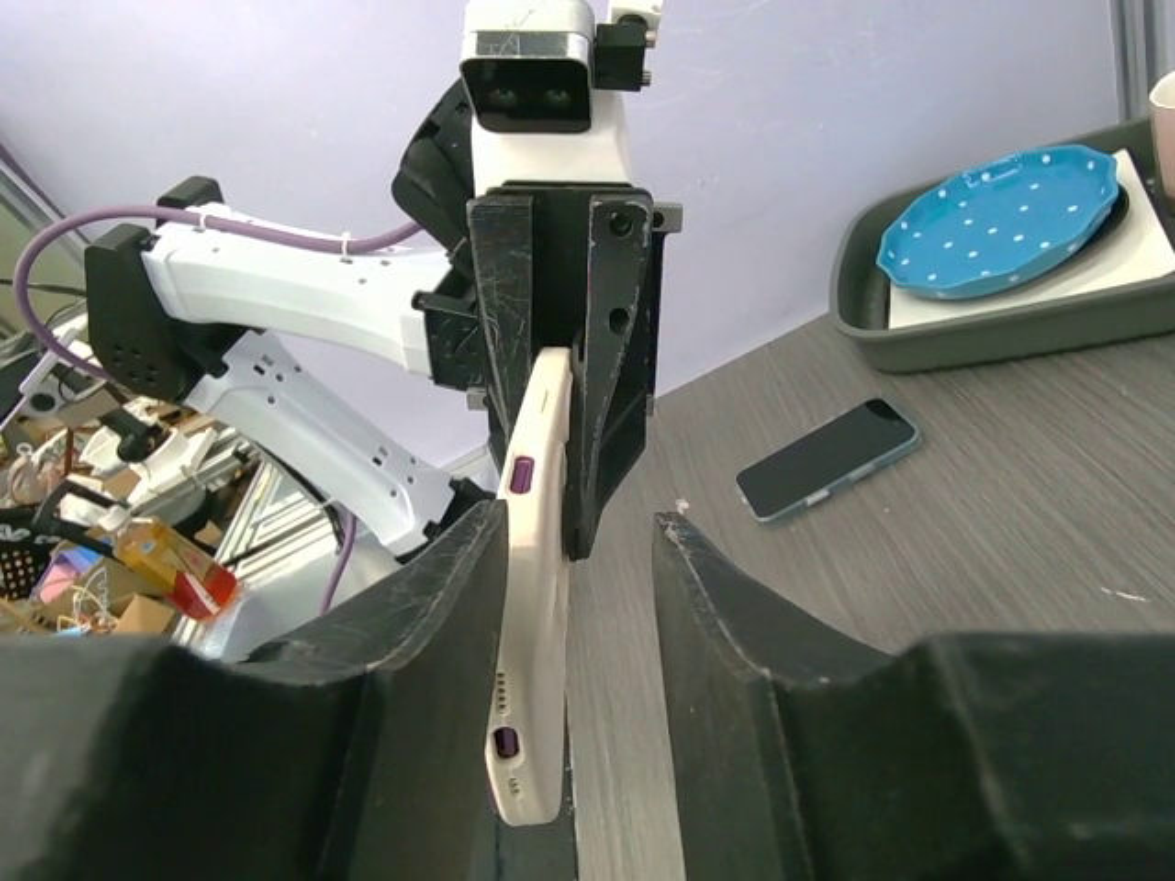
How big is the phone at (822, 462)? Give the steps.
Real span ≈ 14.6 cm
Edge pixels: (748, 502), (903, 419)
Span in the image = √((903 − 748)² + (502 − 419)²) = 176 px
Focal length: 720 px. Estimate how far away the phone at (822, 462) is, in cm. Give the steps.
Depth = focal length × real span ÷ span in the image = 720 × 14.6 ÷ 176 = 59.7 cm
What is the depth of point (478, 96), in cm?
23.8
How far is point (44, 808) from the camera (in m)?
0.030
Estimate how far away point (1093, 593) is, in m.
0.427
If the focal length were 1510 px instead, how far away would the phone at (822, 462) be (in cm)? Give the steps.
Depth = focal length × real span ÷ span in the image = 1510 × 14.6 ÷ 176 = 125.3 cm
